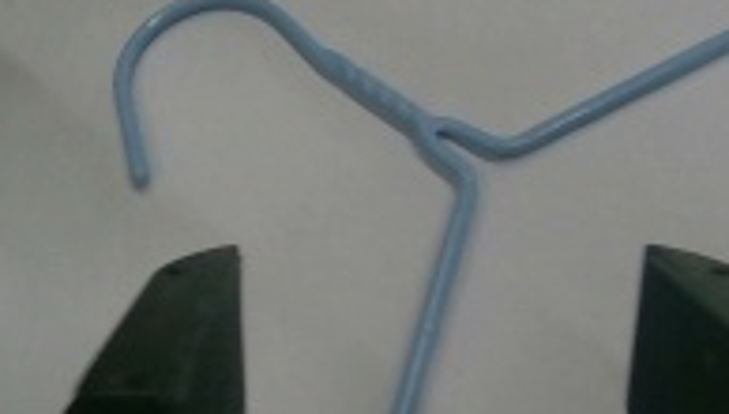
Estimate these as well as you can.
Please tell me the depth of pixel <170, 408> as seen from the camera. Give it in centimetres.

6.9 centimeters

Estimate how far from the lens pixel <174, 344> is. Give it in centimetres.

7.7 centimeters

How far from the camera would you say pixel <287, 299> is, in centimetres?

18.3 centimeters

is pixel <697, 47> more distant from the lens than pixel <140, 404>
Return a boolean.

true

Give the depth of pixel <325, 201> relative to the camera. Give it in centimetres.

19.3 centimeters

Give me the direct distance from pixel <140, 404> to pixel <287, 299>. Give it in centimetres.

11.4 centimeters

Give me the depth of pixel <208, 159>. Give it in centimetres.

20.3 centimeters

